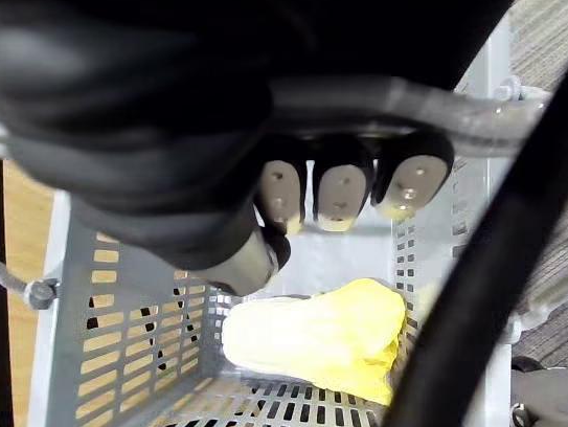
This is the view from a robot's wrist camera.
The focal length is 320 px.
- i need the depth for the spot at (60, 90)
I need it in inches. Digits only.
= 1.8
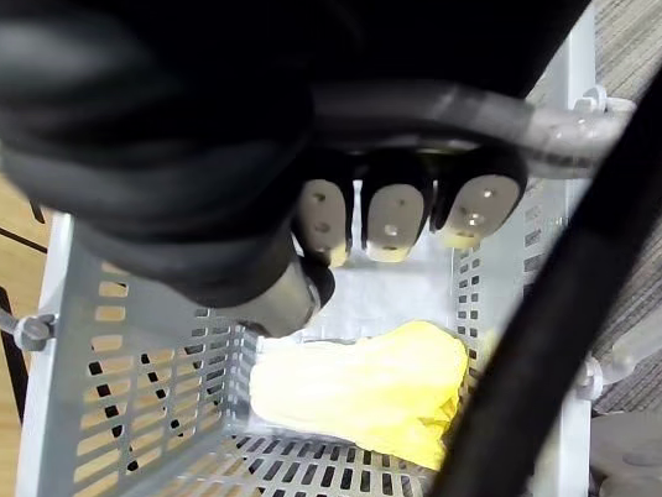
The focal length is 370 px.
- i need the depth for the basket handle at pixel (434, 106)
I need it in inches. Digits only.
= 2.7
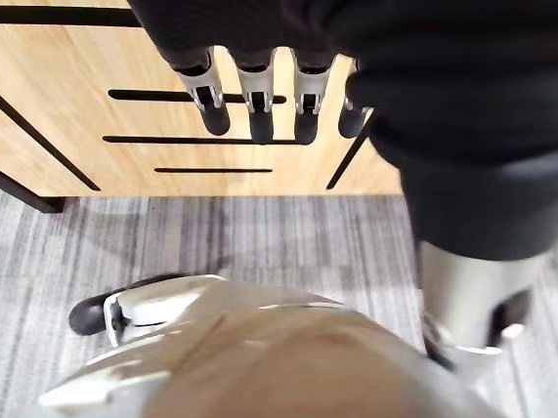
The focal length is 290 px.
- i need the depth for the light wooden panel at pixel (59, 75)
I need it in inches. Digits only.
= 12.7
